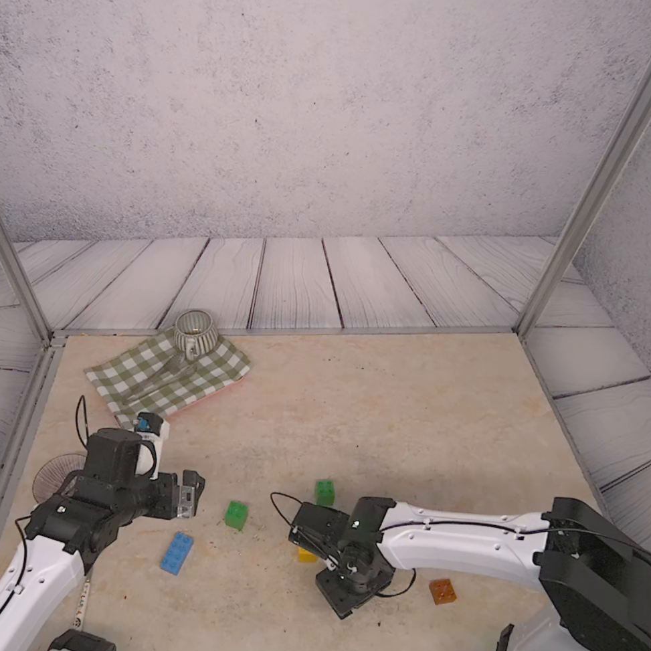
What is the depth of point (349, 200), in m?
1.01
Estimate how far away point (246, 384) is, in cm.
113.4
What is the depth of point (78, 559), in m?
0.53
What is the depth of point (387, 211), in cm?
103.5
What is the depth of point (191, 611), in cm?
82.6
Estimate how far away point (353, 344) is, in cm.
122.2
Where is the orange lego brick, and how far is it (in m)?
(441, 591), 0.827 m
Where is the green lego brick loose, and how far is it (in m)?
(235, 513), 0.900 m
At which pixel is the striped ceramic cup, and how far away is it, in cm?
(196, 335), 113.1 cm
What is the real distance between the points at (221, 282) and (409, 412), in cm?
51.0
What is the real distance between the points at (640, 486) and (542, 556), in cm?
60.8
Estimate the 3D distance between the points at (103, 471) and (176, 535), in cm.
34.9
